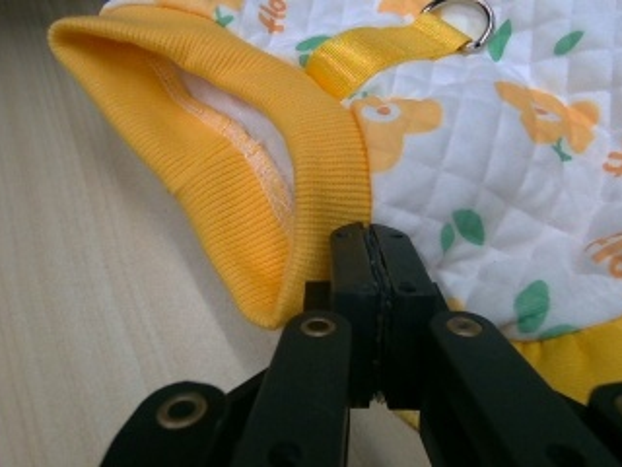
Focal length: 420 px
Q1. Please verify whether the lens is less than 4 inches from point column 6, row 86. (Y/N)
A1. N

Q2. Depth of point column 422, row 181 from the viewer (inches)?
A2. 3.6

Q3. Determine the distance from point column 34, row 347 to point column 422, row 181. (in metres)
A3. 0.124

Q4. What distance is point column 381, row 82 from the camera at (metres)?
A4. 0.107

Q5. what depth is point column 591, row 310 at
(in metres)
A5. 0.093

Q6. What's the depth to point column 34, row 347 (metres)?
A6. 0.131

